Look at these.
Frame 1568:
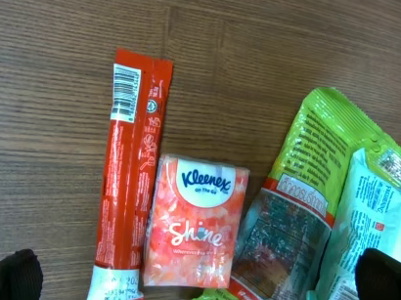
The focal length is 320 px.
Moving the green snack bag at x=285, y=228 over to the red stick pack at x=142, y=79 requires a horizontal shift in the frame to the left.
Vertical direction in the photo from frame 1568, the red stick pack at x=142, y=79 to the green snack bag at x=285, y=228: down.
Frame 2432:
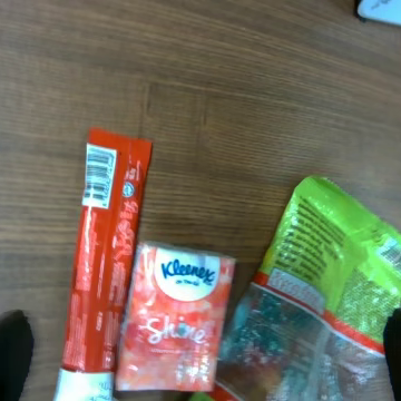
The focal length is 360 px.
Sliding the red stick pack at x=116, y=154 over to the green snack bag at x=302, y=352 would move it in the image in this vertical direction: down.
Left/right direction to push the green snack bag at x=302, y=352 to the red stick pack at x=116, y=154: left.
